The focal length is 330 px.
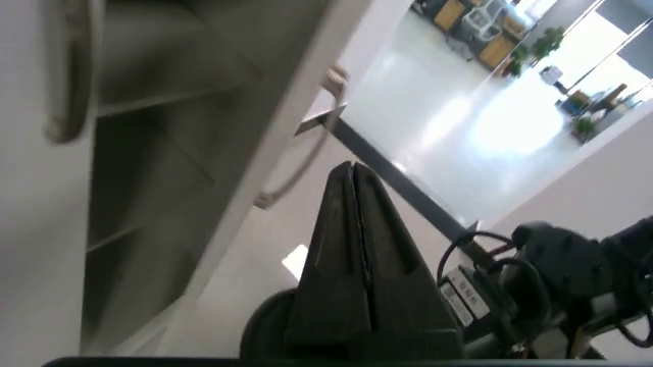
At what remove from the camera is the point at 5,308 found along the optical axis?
221 mm

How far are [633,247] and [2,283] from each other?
474 mm

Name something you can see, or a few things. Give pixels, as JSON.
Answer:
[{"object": "shelf", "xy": [153, 92]}]

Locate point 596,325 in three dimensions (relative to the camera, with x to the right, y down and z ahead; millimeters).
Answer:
(218, 111, 267)

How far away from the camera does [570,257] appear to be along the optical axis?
266 mm

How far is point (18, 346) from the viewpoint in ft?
0.827

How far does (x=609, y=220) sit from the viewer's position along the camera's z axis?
115.3 centimetres

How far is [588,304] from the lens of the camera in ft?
0.835

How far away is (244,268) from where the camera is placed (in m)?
0.988

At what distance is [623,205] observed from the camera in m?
1.121

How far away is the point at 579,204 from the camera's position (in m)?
1.200

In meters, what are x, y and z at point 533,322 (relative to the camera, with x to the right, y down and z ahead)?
(0.164, 0.107, 0.262)
